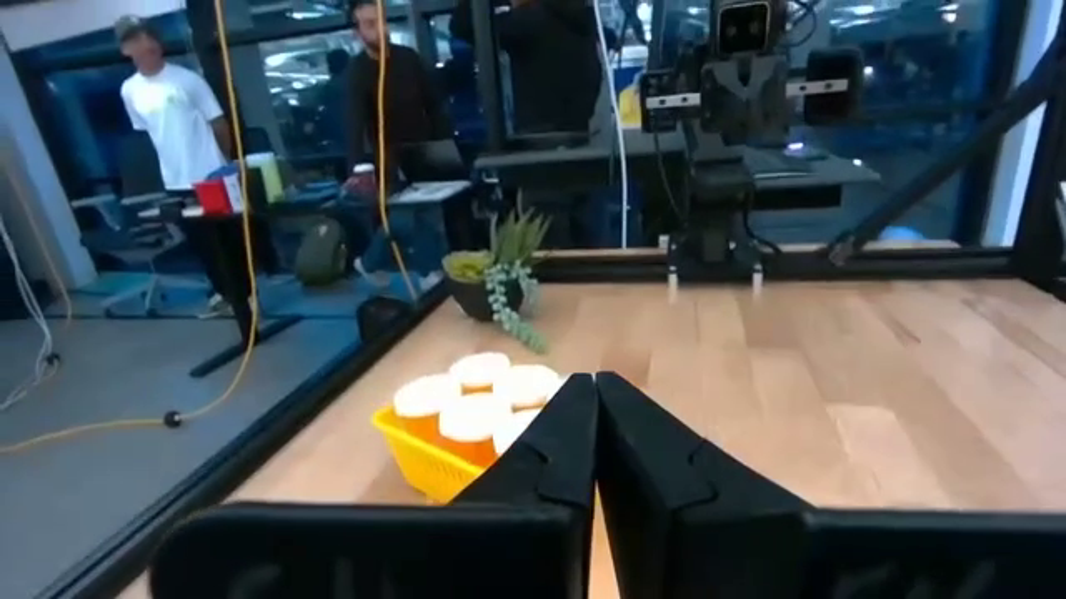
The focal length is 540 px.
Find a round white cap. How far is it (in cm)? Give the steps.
Position in the image: (472, 416)
Edge pixels: (440, 418), (508, 418)
Span in pixels = 508 - 440 = 68 px
Physical span ≈ 4.3 cm
Depth = focal length * physical span / span in pixels = 540 * 4.3 / 68 = 34.1 cm
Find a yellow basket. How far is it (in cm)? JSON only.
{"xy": [438, 473], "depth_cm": 33.4}
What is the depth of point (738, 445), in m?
0.391
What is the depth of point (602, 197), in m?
1.146
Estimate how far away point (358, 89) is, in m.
2.380
